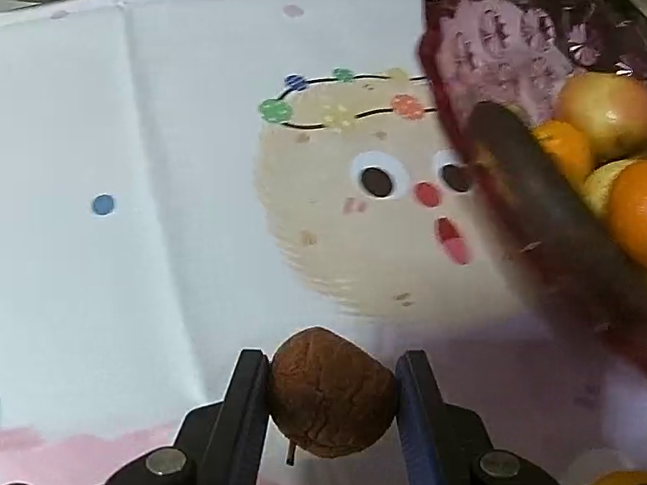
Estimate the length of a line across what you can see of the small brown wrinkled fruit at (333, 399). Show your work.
True size ≈ 3.2 cm
Opposite edges: (310, 328), (352, 454)
Apparent size = √((352 - 310)² + (454 - 328)²) = 133 px
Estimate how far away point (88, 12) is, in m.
0.27
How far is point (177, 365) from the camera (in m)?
0.18
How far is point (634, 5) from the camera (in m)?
0.40
